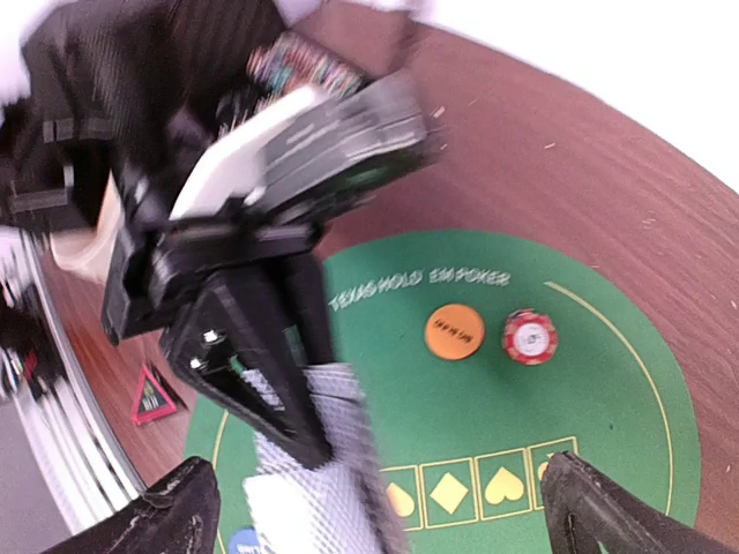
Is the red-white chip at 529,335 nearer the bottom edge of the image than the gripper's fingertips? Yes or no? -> No.
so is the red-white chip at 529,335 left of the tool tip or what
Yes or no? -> No.
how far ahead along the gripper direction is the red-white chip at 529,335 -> 0.185 m.
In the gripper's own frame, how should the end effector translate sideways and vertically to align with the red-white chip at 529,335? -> Right 0.119 m, down 0.072 m.
